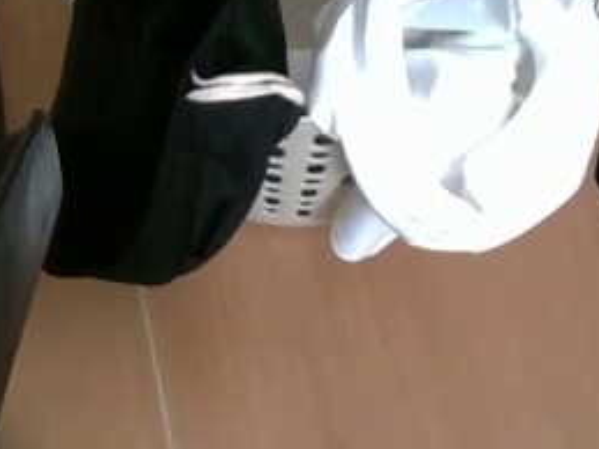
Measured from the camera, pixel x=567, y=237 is 836 millimetres away.
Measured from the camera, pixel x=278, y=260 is 804 millimetres away.
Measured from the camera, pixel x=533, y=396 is 780 millimetres away.
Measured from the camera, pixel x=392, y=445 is 753 millimetres away.
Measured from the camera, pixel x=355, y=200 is 611 millimetres away.
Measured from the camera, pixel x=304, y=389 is 763 millimetres away.
